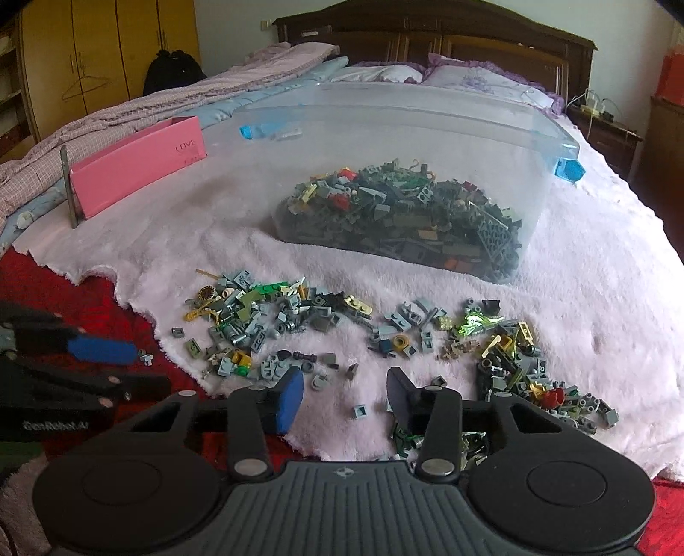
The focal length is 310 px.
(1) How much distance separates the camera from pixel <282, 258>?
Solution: It's about 11.5 in away.
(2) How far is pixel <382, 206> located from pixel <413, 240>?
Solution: 1.5 in
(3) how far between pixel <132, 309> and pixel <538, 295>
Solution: About 14.3 in apart.
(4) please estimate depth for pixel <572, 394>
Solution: It's about 6.7 in away.
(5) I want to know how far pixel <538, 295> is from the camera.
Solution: Its depth is about 9.6 in.
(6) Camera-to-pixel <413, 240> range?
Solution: Approximately 10.4 in.
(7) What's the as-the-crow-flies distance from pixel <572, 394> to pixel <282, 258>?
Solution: 10.5 in
